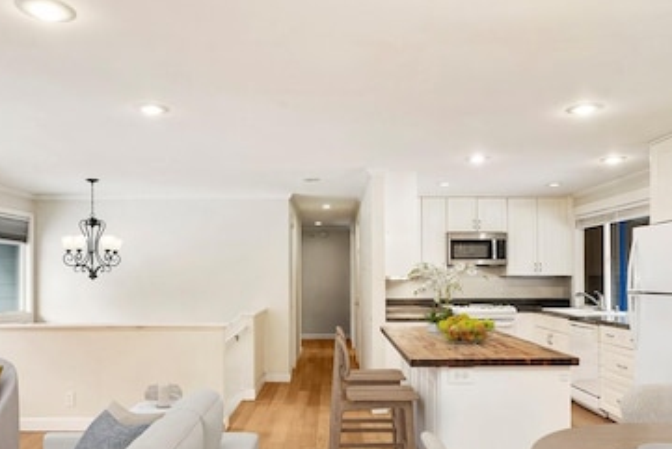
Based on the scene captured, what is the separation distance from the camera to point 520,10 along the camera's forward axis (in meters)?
2.28

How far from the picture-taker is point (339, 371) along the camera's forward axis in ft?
10.5

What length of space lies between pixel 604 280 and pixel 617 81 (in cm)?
409

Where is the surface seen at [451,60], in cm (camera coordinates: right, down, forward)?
(53, -74, 277)

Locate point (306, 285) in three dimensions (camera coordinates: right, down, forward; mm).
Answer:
(-605, 1270, 11868)

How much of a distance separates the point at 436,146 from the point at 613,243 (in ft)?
10.1

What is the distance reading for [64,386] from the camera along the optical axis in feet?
15.9

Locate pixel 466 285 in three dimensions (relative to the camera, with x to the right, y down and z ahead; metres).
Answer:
(1.60, 0.77, 7.22)

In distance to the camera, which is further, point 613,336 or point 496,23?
point 613,336

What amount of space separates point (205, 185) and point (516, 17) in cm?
456

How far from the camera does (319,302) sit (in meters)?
11.9

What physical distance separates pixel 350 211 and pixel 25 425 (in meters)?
5.33

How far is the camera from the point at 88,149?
15.2 feet

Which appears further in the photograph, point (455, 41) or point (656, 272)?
point (656, 272)

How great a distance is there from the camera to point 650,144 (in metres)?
4.40

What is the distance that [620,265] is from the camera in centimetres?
635

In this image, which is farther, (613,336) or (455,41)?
(613,336)

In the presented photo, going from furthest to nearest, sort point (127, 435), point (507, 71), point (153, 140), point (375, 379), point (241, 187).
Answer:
point (241, 187)
point (153, 140)
point (375, 379)
point (507, 71)
point (127, 435)

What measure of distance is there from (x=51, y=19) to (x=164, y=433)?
1630 millimetres

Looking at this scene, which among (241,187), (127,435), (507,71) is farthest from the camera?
(241,187)

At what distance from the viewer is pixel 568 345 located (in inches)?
224

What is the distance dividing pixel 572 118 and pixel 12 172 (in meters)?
4.92

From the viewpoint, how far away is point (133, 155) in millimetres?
4843
